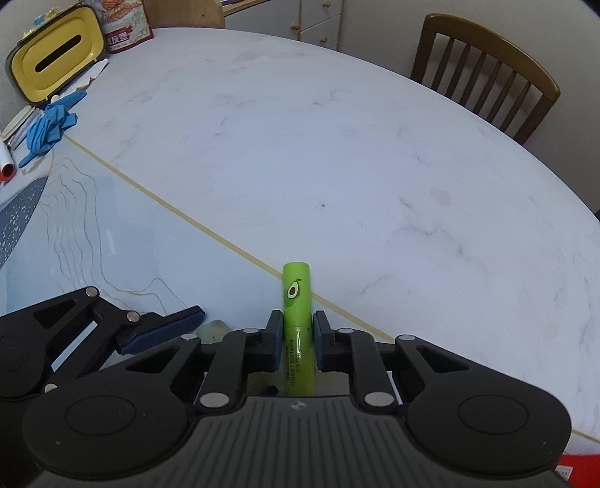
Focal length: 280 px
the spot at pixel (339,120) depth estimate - 25 cm
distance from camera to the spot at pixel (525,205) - 22 cm
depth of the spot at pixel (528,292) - 18 cm
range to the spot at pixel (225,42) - 34 cm
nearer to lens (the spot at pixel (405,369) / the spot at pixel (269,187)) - The spot at pixel (405,369)
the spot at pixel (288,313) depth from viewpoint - 14 cm
